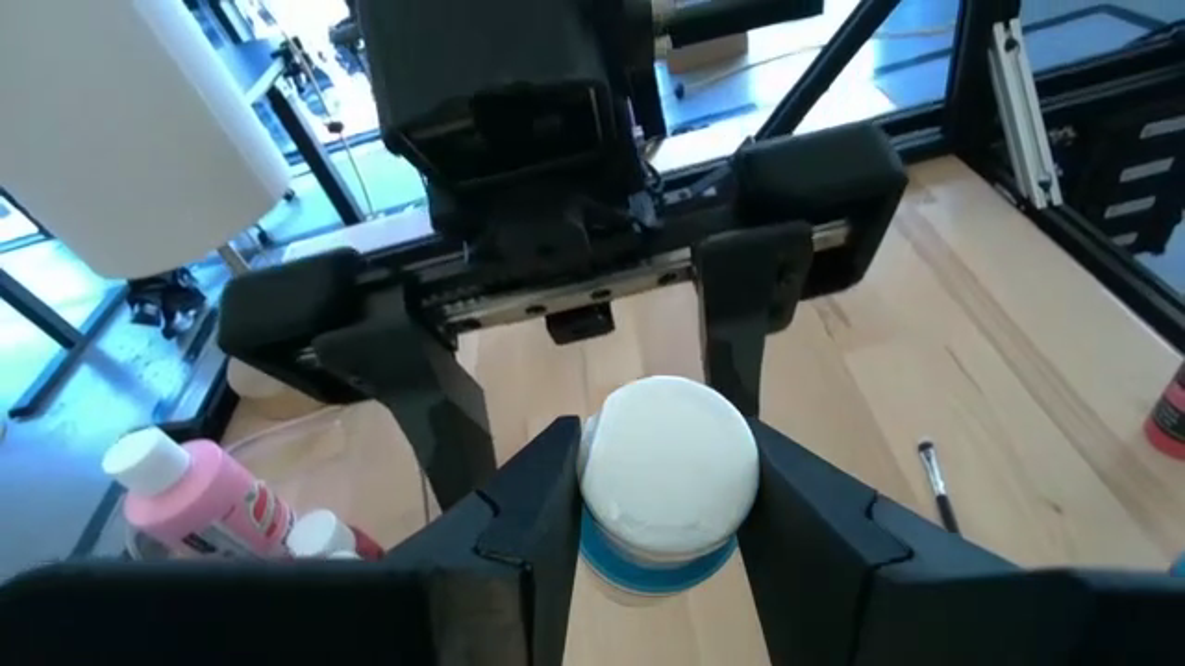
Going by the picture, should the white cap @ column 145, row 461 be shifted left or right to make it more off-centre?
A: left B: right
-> A: left
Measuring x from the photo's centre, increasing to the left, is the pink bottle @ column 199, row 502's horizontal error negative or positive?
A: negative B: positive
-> B: positive
